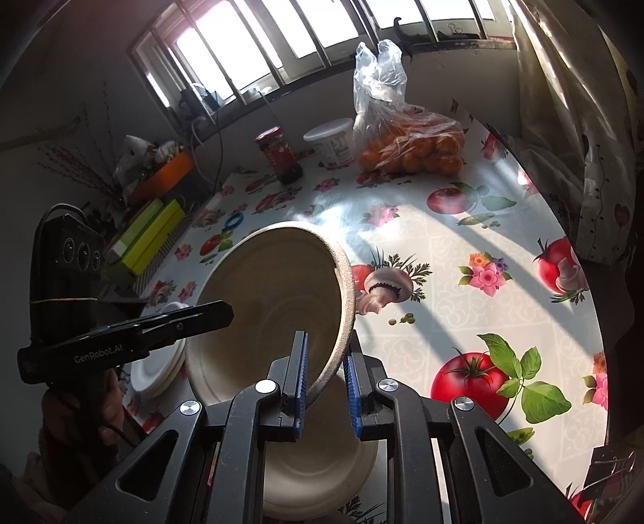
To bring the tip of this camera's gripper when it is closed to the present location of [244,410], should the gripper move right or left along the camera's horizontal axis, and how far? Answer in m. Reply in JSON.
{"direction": "left", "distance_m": 0.025}

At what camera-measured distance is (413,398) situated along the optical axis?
7.0 cm

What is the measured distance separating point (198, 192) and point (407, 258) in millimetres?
814

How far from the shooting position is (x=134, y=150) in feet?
2.017

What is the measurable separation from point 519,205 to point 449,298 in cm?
17.3

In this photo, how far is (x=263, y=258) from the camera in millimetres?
177

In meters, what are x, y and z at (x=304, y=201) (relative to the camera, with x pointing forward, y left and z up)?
(0.464, 0.034, 0.139)

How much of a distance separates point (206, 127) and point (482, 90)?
32.38 inches

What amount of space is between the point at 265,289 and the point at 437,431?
5.97 inches

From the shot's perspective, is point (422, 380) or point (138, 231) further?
point (138, 231)

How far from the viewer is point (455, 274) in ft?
0.757

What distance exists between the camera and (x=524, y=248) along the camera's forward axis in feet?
0.672

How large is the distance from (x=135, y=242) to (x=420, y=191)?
725 mm

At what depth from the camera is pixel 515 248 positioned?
0.692 feet

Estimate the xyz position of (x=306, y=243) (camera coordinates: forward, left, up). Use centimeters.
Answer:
(15.8, 1.0, 2.0)

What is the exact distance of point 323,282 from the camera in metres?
0.162

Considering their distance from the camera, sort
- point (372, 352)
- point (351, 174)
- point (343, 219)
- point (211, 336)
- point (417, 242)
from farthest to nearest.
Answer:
point (351, 174) → point (343, 219) → point (417, 242) → point (372, 352) → point (211, 336)

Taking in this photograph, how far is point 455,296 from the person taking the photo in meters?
0.216

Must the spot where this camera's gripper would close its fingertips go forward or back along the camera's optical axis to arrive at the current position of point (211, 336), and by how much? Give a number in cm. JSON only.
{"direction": "forward", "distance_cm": 3.6}

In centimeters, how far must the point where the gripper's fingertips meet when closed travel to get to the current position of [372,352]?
10.6

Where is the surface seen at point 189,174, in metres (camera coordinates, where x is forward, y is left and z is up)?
(0.746, 0.472, 0.357)

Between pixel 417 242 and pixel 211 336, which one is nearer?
pixel 211 336

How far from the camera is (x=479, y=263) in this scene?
225 mm

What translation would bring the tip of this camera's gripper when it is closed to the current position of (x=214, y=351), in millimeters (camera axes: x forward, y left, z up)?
(32, 78, -19)

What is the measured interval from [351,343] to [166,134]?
967 mm

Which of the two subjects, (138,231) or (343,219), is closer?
(343,219)

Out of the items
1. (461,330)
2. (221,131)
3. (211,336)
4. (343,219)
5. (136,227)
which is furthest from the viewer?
(221,131)
